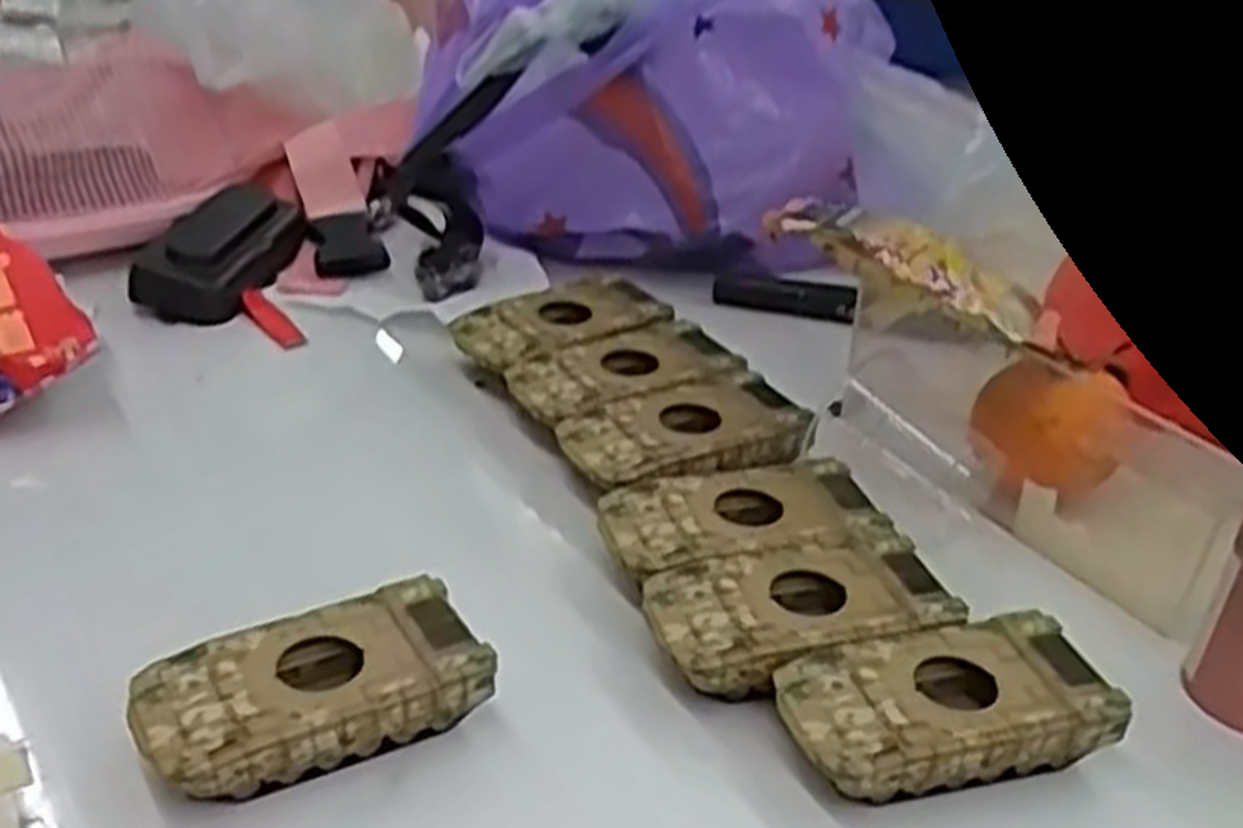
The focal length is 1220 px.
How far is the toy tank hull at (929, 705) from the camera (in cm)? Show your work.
Opposite edges: (792, 737), (1105, 678)
True size: about 9.5 cm
Apparent size = sqrt((1105 - 792)^2 + (737 - 678)^2) = 319 px
Distance = focal length * true size / apparent size = 1220 * 9.5 / 319 = 36.3 cm
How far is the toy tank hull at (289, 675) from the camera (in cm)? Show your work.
Opposite edges: (142, 759), (490, 645)
True size: about 10.7 cm
Apparent size = sqrt((490 - 142)^2 + (759 - 645)^2) = 366 px
Distance = focal length * true size / apparent size = 1220 * 10.7 / 366 = 35.7 cm
